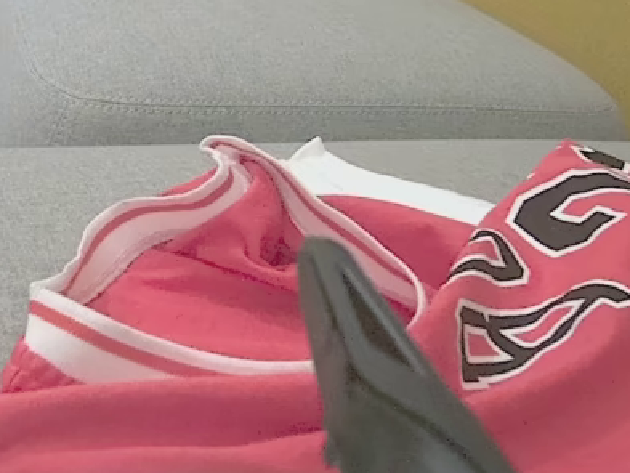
Taking depth into account, what's the distance between the surface at (116, 242) and the surface at (549, 198) in mm?
154 mm.

Distance from camera: which is greater, the surface at (257, 234) or the surface at (90, 398)?
The surface at (257, 234).

The surface at (549, 198): more than 140 mm from the lens or not?
Yes.

